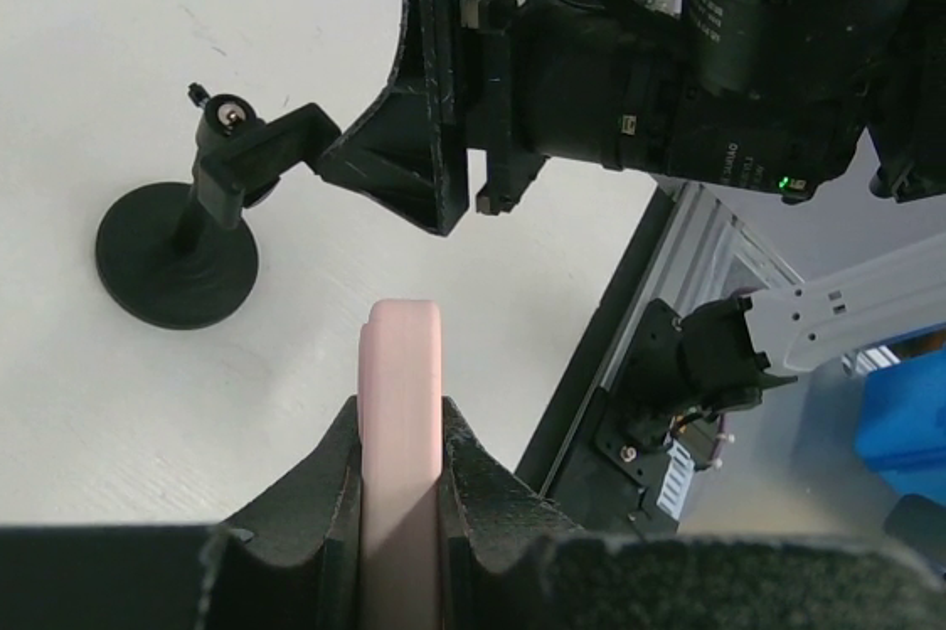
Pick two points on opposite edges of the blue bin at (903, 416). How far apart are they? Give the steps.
Actual size ≈ 15.1 cm
Edge pixels: (900, 364), (900, 492)
Size in the image = 492 - 364 = 128 px
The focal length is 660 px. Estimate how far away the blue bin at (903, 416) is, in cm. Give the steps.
Depth = focal length * actual size / size in the image = 660 * 15.1 / 128 = 77.9 cm
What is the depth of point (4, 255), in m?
0.424
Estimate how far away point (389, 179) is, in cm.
29.0
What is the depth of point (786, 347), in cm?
49.0
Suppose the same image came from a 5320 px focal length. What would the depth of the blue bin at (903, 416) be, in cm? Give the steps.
Depth = focal length * actual size / size in the image = 5320 * 15.1 / 128 = 627.6 cm
